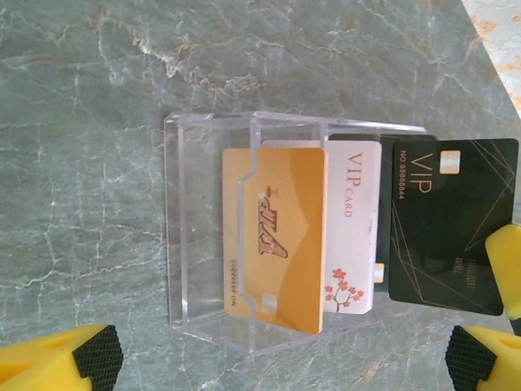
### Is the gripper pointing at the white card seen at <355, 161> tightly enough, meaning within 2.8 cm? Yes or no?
no

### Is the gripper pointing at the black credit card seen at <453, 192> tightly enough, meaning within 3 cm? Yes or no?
no

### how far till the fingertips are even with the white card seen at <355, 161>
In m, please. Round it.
0.09

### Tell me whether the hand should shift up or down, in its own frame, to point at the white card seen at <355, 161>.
up

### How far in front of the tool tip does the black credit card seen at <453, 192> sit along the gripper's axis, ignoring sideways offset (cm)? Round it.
9

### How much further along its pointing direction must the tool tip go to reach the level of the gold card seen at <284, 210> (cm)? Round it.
8

